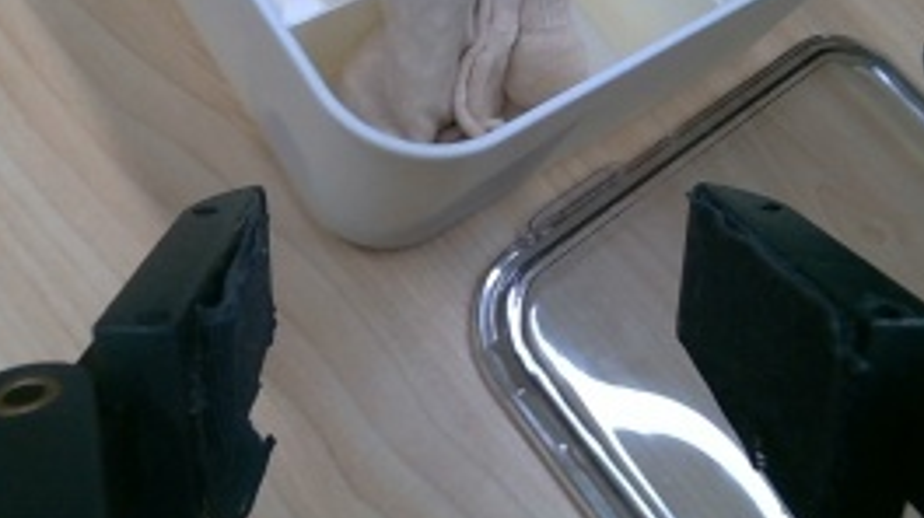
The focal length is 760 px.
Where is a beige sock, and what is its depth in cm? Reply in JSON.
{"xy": [400, 75], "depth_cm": 18.8}
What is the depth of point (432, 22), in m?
0.177
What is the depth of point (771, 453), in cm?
8.1
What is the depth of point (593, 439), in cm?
20.9
